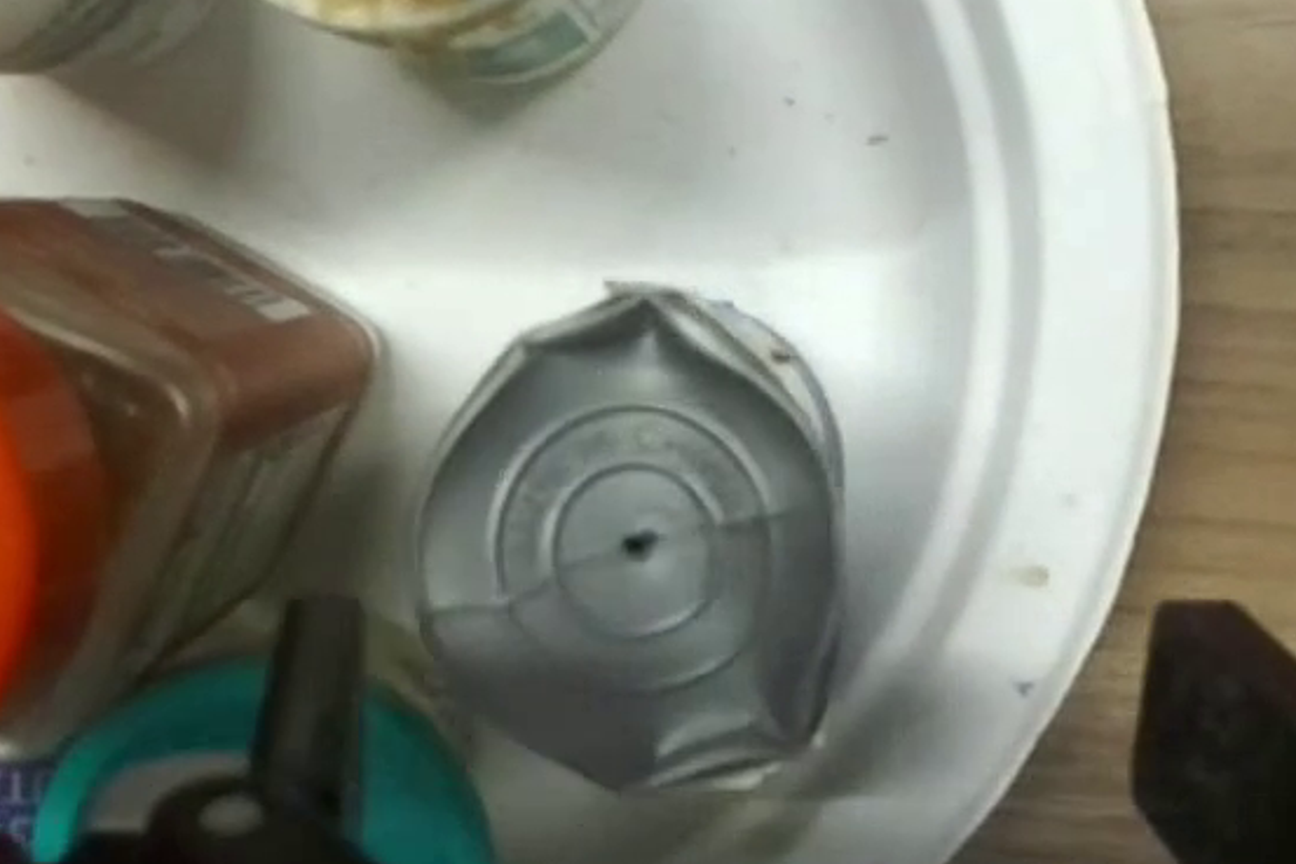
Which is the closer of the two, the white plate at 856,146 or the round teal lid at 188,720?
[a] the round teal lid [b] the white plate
[a]
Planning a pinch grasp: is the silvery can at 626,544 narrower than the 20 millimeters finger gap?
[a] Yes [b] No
[b]
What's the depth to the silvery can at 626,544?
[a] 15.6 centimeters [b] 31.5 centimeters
[a]
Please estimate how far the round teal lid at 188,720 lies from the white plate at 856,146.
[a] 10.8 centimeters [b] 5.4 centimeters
[a]
